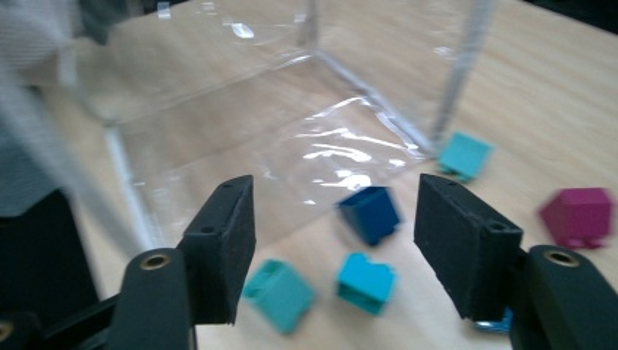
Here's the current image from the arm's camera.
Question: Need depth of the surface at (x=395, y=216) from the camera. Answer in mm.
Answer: Depth: 225 mm.

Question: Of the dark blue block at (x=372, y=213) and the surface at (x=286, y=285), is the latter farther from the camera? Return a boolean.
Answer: False

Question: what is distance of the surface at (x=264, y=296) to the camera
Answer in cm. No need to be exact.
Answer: Approximately 18 cm.

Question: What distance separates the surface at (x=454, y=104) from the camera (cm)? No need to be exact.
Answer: It's about 23 cm away.

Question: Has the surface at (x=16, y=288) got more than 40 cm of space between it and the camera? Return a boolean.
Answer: False

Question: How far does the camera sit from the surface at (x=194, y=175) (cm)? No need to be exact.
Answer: The surface at (x=194, y=175) sits about 27 cm away.

